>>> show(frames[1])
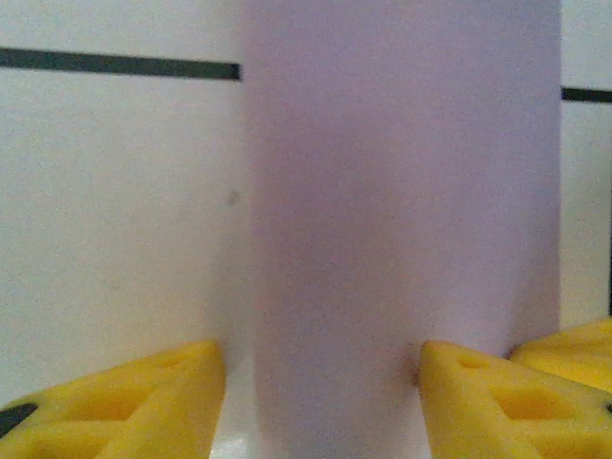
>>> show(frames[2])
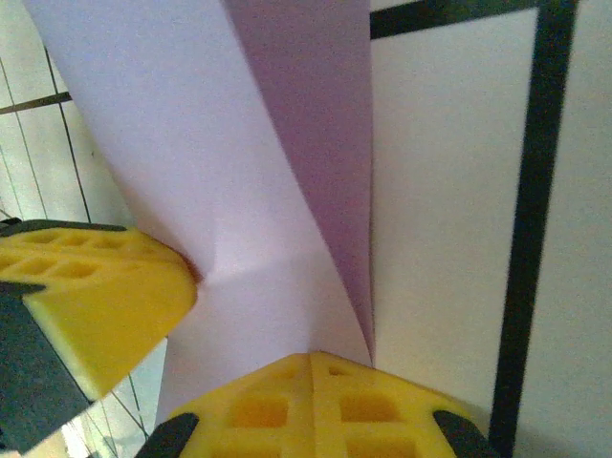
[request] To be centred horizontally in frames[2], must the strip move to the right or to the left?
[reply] left
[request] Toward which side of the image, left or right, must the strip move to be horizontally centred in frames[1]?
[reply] left
